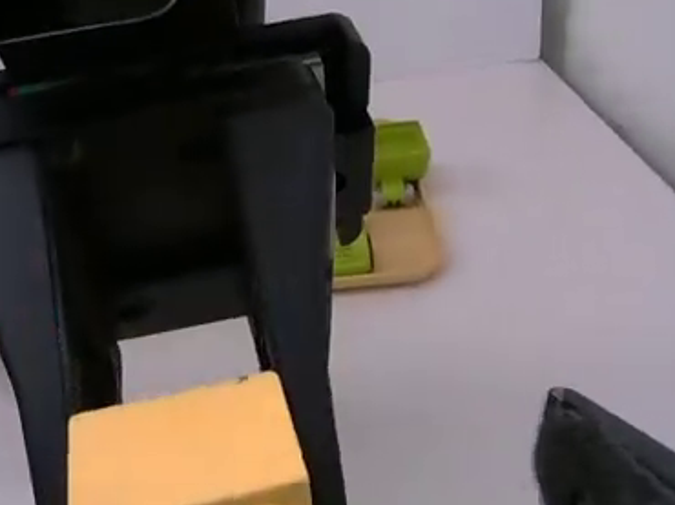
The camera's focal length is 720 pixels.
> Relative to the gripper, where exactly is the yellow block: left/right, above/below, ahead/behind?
The move is 0.006 meters left, 0.005 meters down and 0.004 meters back.
